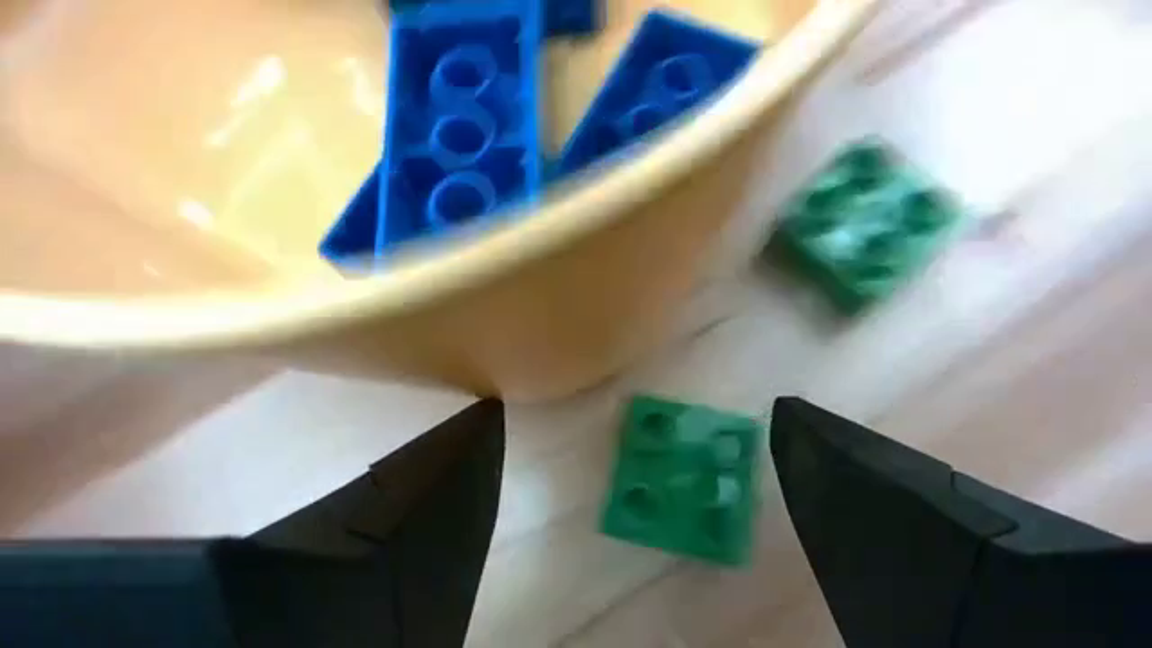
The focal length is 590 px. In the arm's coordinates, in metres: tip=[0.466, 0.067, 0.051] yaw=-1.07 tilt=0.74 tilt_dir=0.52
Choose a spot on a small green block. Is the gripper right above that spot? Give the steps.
Small green block: at (681, 501)
Going straight down, the gripper lands at: (628, 451)
Offset right in the image ≈ 0.011 m
Offset up in the image ≈ -0.011 m
Image right, in the arm's axes = (cos(yaw), sin(yaw)) = (cos(-1.07), sin(-1.07)) = (0.480, -0.877)
Image up, in the arm's axes = (-sin(yaw), cos(yaw)) = (0.877, 0.480)
Move = offset right × image right + offset up × image up = 0.011 × (0.480, -0.877) + (-0.011) × (0.877, 0.480) = (-0.004, -0.015) m
New position = tip + move = (0.466, 0.067) + (-0.004, -0.015) = (0.462, 0.052) m
Length of the move = √((-0.004)² + (-0.015)²) = 0.016 m
Lined up (within 0.02 m)? 0.016 < 0.02, so yes
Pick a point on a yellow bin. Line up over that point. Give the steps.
Yellow bin: at (193, 108)
Going straight down, the gripper lands at: (628, 451)
Offset right in the image ≈ -0.135 m
Offset up in the image ≈ 0.114 m
Image right, in the arm's axes = (cos(yaw), sin(yaw)) = (cos(-1.07), sin(-1.07)) = (0.480, -0.877)
Image up, in the arm's axes = (-sin(yaw), cos(yaw)) = (0.877, 0.480)
Move = offset right × image right + offset up × image up = -0.135 × (0.480, -0.877) + 0.114 × (0.877, 0.480) = (0.035, 0.173) m
New position = tip + move = (0.466, 0.067) + (0.035, 0.173) = (0.501, 0.240) m
Length of the move = √(0.035² + 0.173²) = 0.177 m
Lined up to begin with (within 0.02 m)? 0.177 ≥ 0.02, so no
